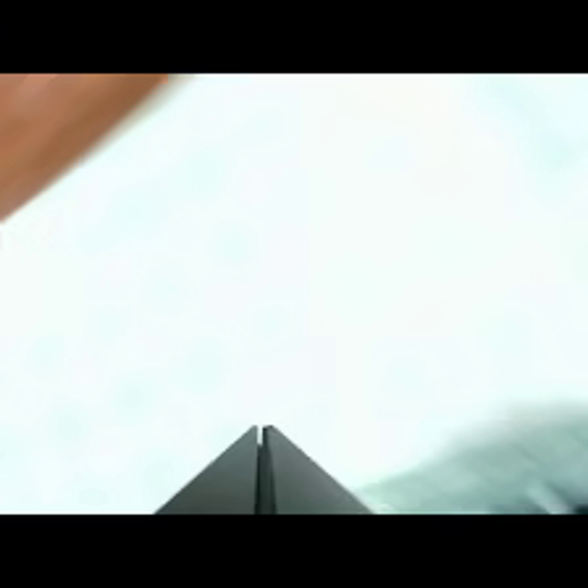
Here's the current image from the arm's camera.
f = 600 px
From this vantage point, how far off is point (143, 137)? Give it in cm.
About 59.5 cm.

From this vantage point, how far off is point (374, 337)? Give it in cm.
About 48.7 cm.

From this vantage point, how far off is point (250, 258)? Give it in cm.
About 53.7 cm.

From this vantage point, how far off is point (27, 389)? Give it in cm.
About 61.4 cm.

